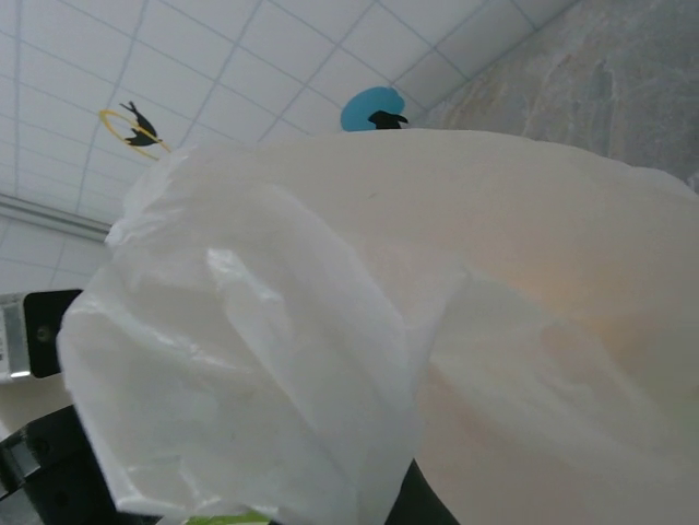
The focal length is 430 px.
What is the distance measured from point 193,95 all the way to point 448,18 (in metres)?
0.29

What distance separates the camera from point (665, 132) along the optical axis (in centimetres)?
25.3

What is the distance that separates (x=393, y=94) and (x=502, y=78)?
5.16 inches

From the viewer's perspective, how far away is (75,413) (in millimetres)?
192

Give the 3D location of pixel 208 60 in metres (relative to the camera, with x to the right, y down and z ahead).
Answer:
(-0.153, -0.212, 0.445)

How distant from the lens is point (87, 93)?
497mm

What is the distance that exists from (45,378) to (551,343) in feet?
0.84

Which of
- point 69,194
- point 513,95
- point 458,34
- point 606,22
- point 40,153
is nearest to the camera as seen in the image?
point 606,22

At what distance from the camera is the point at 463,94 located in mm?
416

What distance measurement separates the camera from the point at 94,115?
1.749 ft

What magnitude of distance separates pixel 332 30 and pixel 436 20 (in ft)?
0.32

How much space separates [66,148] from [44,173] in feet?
0.32

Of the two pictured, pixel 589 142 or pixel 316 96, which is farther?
pixel 316 96

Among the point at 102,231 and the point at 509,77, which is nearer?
the point at 509,77

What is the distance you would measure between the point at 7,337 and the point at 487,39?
0.43 m

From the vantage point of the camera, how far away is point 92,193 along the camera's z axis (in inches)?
27.80

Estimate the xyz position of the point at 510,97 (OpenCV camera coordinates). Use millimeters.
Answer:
(135, -142, 365)

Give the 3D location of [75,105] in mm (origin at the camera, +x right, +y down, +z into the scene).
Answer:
(-341, -193, 518)

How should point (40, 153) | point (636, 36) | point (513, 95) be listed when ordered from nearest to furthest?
point (636, 36) → point (513, 95) → point (40, 153)

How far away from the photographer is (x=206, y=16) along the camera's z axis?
0.40 m

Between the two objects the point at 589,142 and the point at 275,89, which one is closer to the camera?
the point at 589,142

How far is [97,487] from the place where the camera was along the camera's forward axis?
7.57 inches

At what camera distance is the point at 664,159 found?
25.0 cm
